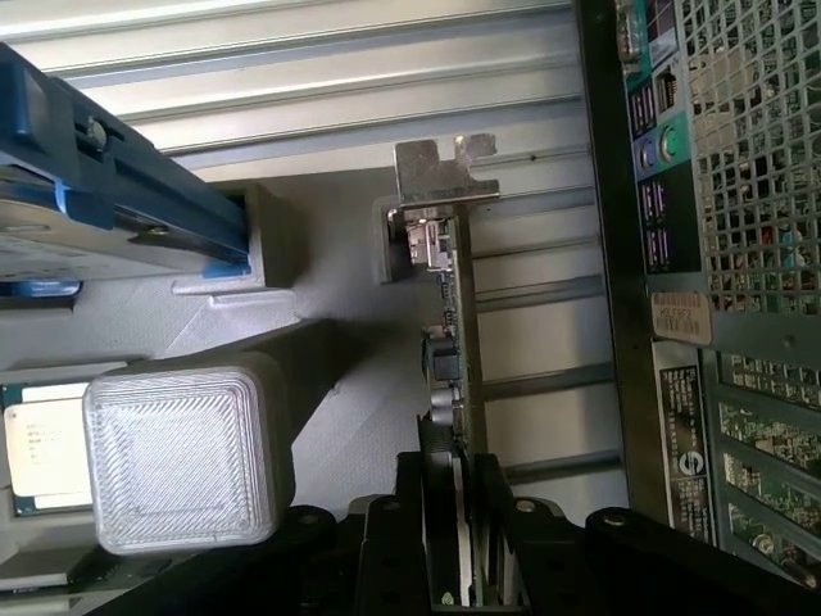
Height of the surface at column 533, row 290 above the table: 0 inches
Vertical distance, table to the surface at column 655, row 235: 1 inch
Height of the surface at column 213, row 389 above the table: 6 inches
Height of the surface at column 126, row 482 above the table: 6 inches
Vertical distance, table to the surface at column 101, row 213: 5 inches
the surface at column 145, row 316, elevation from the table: 0 inches
